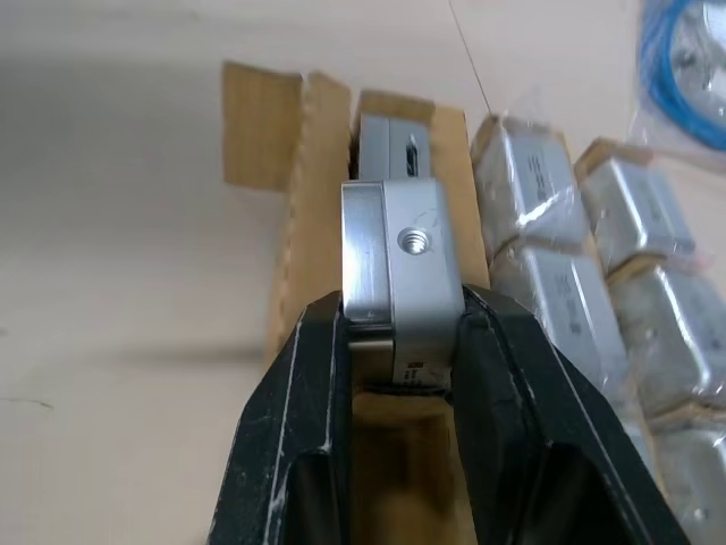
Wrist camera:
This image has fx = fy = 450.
Camera-to-point (685, 157) range? Measure in mm.
250 millimetres.
Camera-to-point (579, 208) range? Measure in mm.
140 millimetres.
Camera-to-point (566, 184) range? Measure in mm.
144 millimetres.
Camera-to-point (407, 497) range? Measure in mm.
104 millimetres.
